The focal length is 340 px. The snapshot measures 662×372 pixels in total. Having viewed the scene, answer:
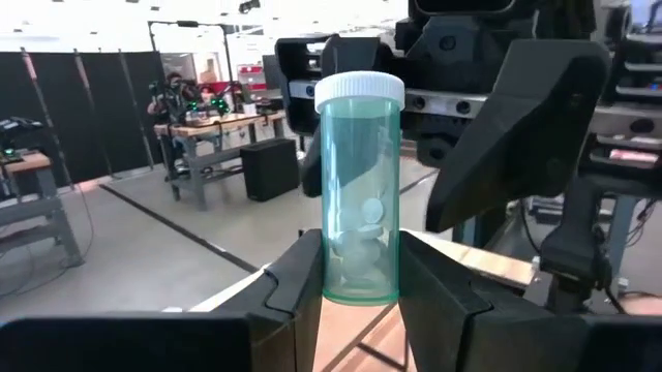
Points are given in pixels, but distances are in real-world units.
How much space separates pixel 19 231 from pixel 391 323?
10.560 ft

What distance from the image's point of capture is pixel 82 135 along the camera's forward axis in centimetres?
414.4

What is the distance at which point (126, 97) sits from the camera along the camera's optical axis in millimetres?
4383

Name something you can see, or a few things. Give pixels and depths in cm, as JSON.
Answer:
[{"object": "green medicine bottle", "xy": [358, 186], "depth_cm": 9.6}]

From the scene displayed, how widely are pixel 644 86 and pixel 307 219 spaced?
9.845ft

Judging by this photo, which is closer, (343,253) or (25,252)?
(343,253)

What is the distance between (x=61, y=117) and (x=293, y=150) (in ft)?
9.54

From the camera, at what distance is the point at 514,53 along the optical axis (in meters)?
0.12

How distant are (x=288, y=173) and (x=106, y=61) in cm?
286.6

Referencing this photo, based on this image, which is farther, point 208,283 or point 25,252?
point 25,252

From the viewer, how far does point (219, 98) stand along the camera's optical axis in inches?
148.62

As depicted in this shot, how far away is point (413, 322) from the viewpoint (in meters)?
0.09

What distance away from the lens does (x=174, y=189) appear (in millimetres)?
3794

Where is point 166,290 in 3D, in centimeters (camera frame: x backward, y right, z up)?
(-217.2, -109.1, -66.7)

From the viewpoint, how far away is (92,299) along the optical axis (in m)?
2.14

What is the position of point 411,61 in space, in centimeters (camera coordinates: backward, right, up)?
(-15.8, 3.7, 6.0)

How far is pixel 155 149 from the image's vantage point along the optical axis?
473.6 cm

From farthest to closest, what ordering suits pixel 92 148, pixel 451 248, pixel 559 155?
pixel 92 148
pixel 451 248
pixel 559 155
